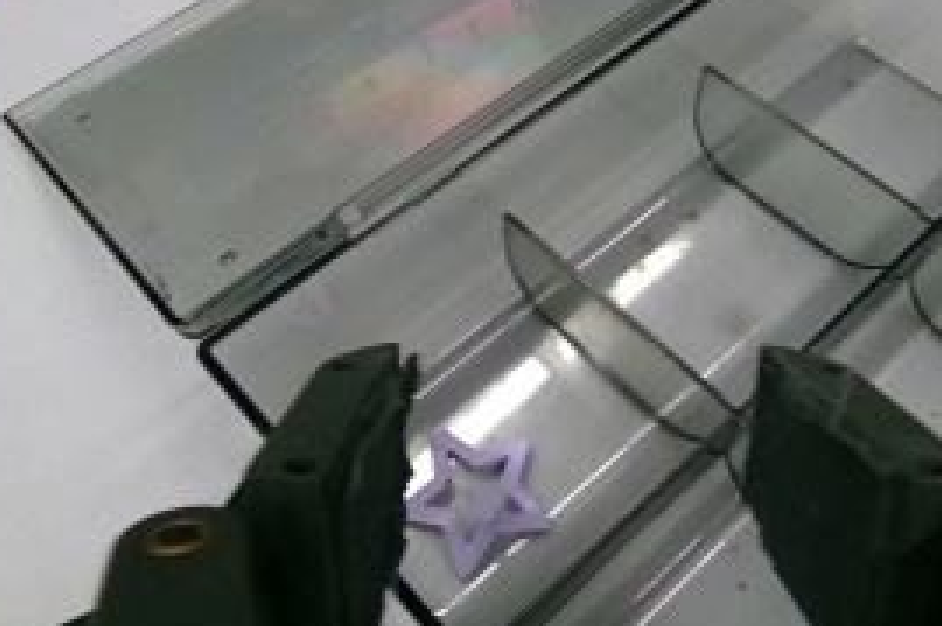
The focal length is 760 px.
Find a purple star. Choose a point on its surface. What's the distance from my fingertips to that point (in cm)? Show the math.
Where the fingertips would meet: pixel (593, 412), depth ≈ 11.2 cm
Purple star: pixel (516, 519), depth ≈ 14.7 cm
Ahead = object depth - fingertip depth = 14.7 - 11.2 = 3.5 cm
Right of the fingertips ≈ -1.2 cm
Down from the fingertips ≈ 2.1 cm
Distance = √(ahead² + right² + down²) = √(3.5² + (-1.2)² + 2.1²) = 4.3 cm
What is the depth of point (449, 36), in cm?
20.9
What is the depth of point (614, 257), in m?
0.174
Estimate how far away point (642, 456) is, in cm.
15.3
